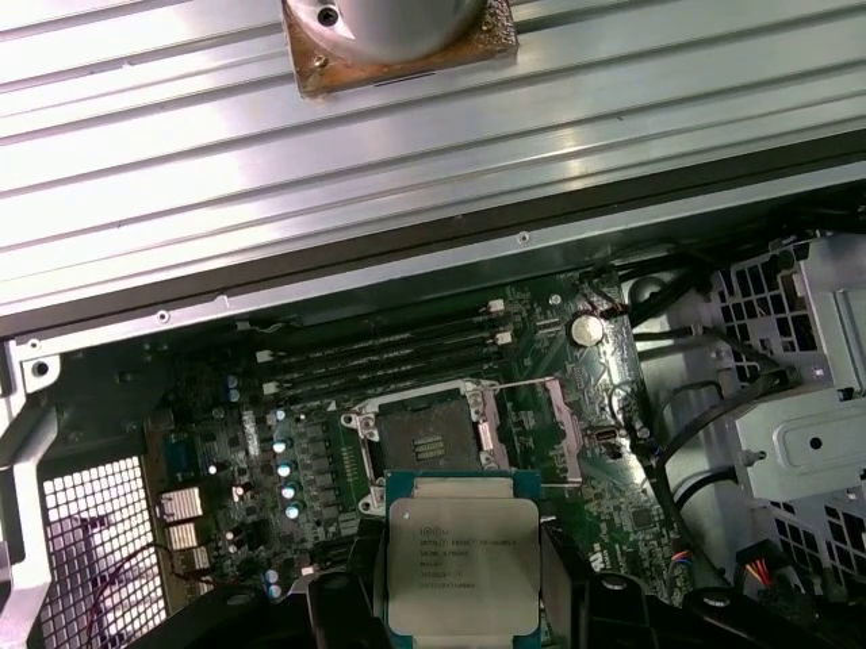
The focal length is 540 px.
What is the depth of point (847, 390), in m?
0.262
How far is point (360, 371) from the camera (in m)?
0.343
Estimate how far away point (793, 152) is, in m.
0.199
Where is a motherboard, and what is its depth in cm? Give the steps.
Position in the image: (280, 429)
Endpoints: (160, 504), (647, 431)
Size in the image = sqrt((647 - 160)**2 + (504 - 431)**2) = 492 px
True size ~ 29.9 cm
Distance = focal length * true size / size in the image = 540 * 29.9 / 492 = 32.8 cm
